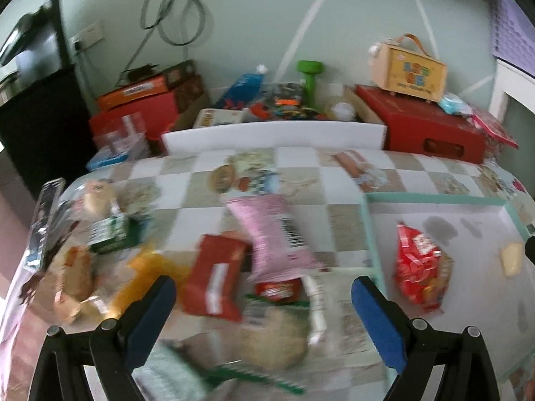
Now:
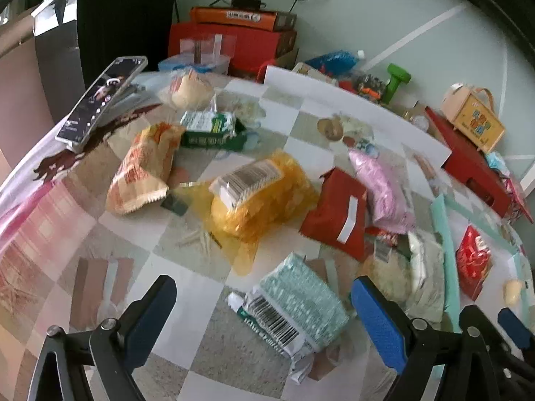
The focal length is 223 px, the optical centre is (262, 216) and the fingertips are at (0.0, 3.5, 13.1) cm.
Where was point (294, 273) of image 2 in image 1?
[158, 357]
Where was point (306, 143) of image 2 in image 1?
[195, 208]
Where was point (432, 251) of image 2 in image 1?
[341, 287]
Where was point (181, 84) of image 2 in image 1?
[85, 199]
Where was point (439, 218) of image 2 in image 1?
[366, 228]
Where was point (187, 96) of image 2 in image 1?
[93, 206]
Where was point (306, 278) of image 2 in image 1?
[169, 361]
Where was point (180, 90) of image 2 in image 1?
[86, 204]
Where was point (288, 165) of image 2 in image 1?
[141, 262]
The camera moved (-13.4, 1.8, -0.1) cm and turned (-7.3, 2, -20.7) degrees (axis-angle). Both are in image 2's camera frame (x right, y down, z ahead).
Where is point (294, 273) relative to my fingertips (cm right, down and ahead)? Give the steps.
Same point in image 1: (158, 357)
Lens distortion: too large to triangulate
Estimated depth ≈ 13.8 cm
Right of the camera ≈ 2.1 cm
Down from the camera ≈ 3.7 cm
Offset = (right, down, depth) − fingertips = (2.1, 3.7, 13.8) − (0.0, 3.5, 13.1) = (2.1, 0.2, 0.7) cm
Between the fingers? maybe
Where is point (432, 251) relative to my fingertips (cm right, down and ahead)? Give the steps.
Same point in image 1: (341, 287)
Lens distortion: too large to triangulate
Estimated depth ≈ 17.3 cm
Right of the camera ≈ 17.1 cm
Down from the camera ≈ 3.5 cm
Offset = (right, down, depth) − fingertips = (17.1, 3.5, 17.3) − (0.0, 3.5, 13.1) = (17.1, 0.0, 4.2) cm
Between the fingers? no
